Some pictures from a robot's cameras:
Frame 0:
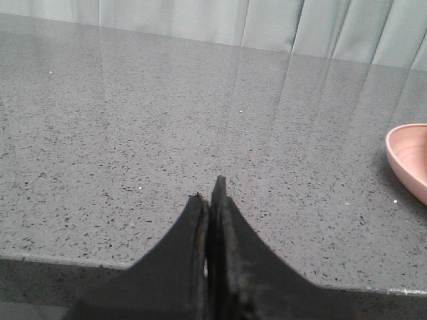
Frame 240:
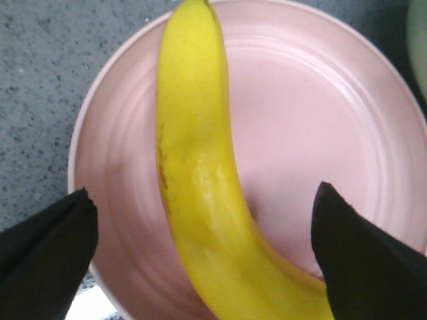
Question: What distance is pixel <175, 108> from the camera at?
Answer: about 15.0cm

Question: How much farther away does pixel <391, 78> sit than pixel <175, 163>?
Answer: about 5.3cm

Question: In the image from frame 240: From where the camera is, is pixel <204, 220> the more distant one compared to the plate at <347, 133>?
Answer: no

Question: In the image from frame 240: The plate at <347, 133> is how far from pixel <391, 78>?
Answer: about 4.0cm

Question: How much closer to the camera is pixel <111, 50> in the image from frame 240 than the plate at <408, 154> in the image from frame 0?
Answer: 14.4cm

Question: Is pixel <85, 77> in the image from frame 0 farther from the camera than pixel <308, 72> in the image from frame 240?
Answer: yes

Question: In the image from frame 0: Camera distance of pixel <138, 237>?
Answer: about 19.8cm

